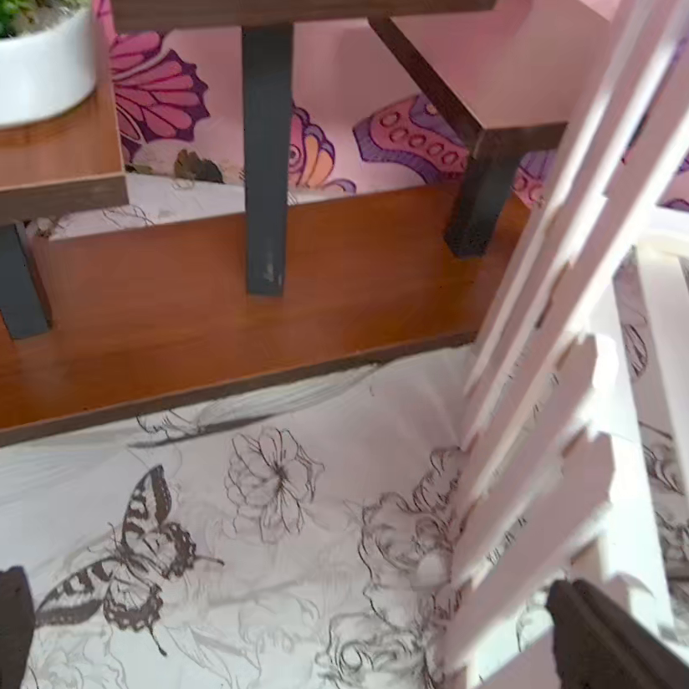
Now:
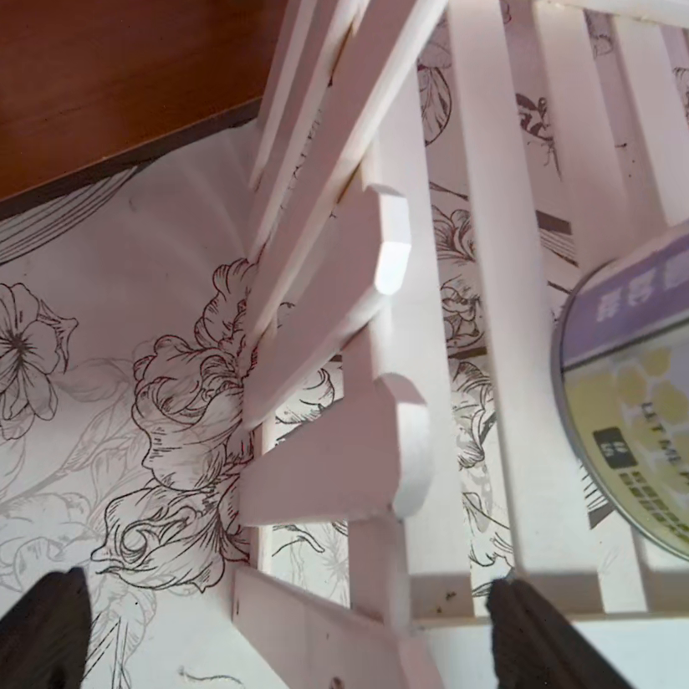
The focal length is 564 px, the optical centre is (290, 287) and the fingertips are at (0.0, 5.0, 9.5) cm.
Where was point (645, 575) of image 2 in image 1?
out of view
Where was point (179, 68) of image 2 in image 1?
[415, 301]
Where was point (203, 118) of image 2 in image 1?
[432, 336]
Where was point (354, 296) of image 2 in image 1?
[575, 398]
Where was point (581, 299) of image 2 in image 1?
out of view
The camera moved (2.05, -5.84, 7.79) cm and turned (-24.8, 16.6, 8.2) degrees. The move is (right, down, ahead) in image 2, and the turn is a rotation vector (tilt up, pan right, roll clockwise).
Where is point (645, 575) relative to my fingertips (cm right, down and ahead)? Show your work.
Same point in image 1: out of view, so can't triangulate
Depth ~ 12.8 cm
Right of the camera ~ 8.1 cm
Down from the camera ~ 6.2 cm
Offset = (right, down, depth) - fingertips = (8.1, 6.2, 12.8) - (0.0, 5.0, 9.5) = (8.1, 1.2, 3.3) cm
Would closing now pinch that exact spot? no
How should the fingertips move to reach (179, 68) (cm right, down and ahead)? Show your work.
Same point in image 1: (415, 301)
Lens distortion: small
With the camera's turn undone = (415, 301) rotated by (24.8, -16.6, -8.2) degrees = (233, 37)
Shift in x = 233 - 179 = 54 px
Pixels from centre = 233 - 290 = -57 px
Depth = (focal length * move right - pixels from centre * move ahead) / shift = (564 * 2.05 - (-57) * 7.79) / 54 = (1156.2 - (-444.03)) / 54 = 1600.23 / 54 = 29.6 cm
Right of the camera ~ -5.8 cm
Down from the camera ~ -10.8 cm
Offset = (right, down, depth) - fingertips = (-5.8, -10.8, 29.6) - (0.0, 5.0, 9.5) = (-5.8, -15.8, 20.1) cm
Would closing now pinch that exact spot? no
